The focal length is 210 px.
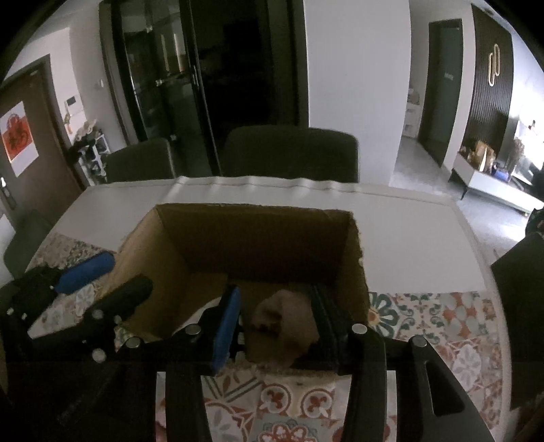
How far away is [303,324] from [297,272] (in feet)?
0.27

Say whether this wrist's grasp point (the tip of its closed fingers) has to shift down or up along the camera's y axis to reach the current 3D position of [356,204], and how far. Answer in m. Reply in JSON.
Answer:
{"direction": "up", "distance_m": 0.102}

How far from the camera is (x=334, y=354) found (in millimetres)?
70

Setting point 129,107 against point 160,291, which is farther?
point 129,107

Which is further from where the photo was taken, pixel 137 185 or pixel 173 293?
pixel 137 185

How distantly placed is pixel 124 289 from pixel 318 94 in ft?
4.12

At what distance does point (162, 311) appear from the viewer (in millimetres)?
244

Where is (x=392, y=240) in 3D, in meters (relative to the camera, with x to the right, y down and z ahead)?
(0.224, 0.011, 0.355)

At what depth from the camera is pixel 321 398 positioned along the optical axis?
194 mm

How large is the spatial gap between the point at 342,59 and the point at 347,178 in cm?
87.5

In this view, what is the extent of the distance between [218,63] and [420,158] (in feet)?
8.33

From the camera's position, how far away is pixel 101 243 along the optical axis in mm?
413

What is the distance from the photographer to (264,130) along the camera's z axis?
510 millimetres

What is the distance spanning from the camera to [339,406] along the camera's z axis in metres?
0.18

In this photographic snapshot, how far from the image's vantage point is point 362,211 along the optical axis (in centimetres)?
41.2

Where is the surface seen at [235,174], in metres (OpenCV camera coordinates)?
(-0.112, -0.167, 0.567)

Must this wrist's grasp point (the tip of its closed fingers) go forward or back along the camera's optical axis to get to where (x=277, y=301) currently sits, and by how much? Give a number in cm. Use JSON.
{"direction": "forward", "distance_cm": 10.3}

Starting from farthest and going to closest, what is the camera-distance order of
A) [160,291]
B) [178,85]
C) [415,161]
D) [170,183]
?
1. [415,161]
2. [178,85]
3. [170,183]
4. [160,291]

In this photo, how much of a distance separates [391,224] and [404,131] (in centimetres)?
323.1

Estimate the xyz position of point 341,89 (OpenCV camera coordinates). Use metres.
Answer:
(0.373, -0.814, 0.930)

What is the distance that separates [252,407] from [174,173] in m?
0.67

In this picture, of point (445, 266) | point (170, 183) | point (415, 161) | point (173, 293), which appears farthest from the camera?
point (415, 161)

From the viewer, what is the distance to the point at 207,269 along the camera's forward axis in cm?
30.9

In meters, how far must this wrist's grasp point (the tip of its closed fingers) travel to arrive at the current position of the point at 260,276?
0.17

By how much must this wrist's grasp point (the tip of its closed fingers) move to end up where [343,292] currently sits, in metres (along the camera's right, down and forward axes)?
(0.069, 0.024, 0.075)

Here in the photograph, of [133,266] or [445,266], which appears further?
[445,266]

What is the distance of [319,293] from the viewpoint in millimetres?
108
